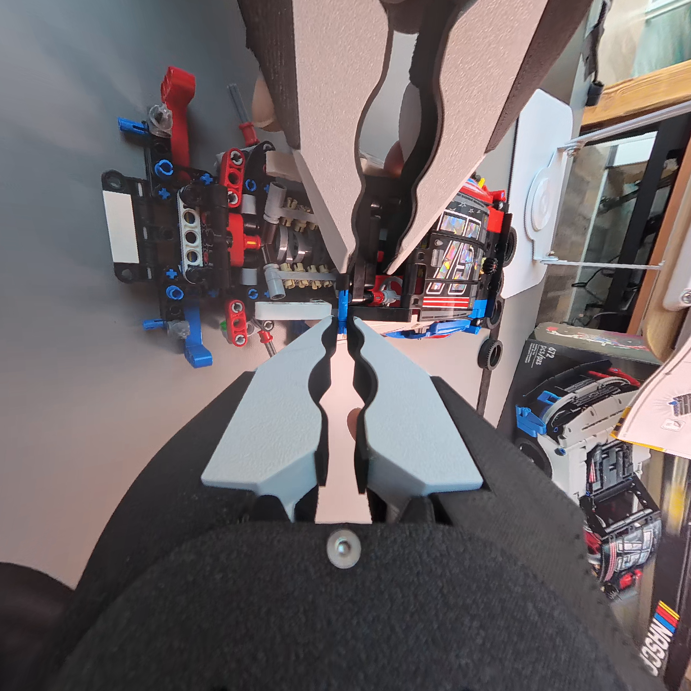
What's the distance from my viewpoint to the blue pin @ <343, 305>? About 14.8 centimeters from the camera.
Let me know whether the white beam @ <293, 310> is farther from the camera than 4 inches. yes
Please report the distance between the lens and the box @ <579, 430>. Close to 42.4 centimeters.
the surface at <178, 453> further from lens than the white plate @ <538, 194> no
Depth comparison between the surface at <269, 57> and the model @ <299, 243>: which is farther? I'd go with the model @ <299, 243>.
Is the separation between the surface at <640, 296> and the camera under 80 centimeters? no
